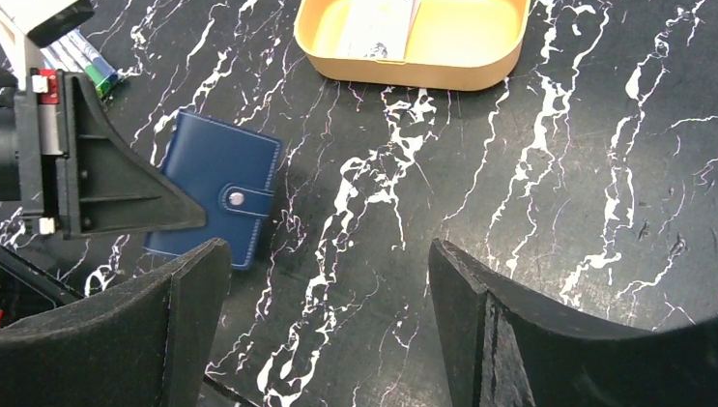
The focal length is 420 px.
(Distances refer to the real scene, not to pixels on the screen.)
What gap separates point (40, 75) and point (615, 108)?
384 mm

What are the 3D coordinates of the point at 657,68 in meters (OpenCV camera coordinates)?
(0.226, -0.102, 0.319)

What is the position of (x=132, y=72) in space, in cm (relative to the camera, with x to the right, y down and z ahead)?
(-25.4, -14.7, 45.8)

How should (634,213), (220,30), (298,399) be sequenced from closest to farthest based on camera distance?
(634,213)
(298,399)
(220,30)

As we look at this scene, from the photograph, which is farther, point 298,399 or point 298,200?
point 298,200

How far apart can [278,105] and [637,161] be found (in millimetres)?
299

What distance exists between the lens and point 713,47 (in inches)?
12.32

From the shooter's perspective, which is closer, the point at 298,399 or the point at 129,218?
the point at 129,218

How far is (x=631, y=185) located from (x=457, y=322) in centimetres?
25.7

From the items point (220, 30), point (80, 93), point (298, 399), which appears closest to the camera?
point (80, 93)

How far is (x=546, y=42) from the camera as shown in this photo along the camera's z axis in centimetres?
34.7

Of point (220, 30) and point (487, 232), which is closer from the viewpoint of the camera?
point (487, 232)

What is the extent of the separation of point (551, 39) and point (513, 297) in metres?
0.325

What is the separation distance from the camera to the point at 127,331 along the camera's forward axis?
7.9cm

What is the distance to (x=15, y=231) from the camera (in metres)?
0.440

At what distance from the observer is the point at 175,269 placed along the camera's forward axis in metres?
0.110

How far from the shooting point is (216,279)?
0.134 meters

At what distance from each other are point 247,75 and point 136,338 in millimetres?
374

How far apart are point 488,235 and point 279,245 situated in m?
0.170

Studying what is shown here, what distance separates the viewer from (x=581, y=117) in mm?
323

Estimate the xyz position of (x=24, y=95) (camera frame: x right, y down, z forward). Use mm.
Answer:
(-184, -60, 223)

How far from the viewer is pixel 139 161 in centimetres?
26.8

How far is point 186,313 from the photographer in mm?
108
